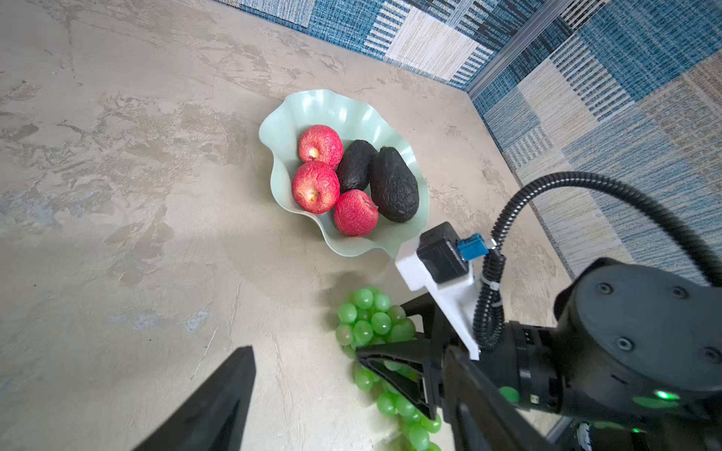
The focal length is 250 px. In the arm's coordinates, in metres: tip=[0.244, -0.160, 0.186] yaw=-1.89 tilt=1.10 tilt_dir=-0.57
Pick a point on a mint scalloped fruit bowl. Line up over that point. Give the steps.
Mint scalloped fruit bowl: at (332, 105)
Spot straight below the gripper: (257, 382)
Offset right in the image: about 0.033 m
Offset up in the image: about 0.305 m
Image right, in the arm's axes = (cos(yaw), sin(yaw)) = (cos(-1.89), sin(-1.89)) = (-0.314, -0.949)
Image up, in the arm's axes = (-sin(yaw), cos(yaw)) = (0.949, -0.314)
Move = offset right * image right + offset up * image up = 0.033 * (-0.314, -0.949) + 0.305 * (0.949, -0.314) = (0.279, -0.127) m
Target = tip + move = (0.244, -0.160) + (0.279, -0.127) = (0.523, -0.287) m
Distance to move = sqrt(0.279^2 + (-0.127)^2) = 0.307 m
Lined up already (within 0.02 m)? 0.307 >= 0.02, so no
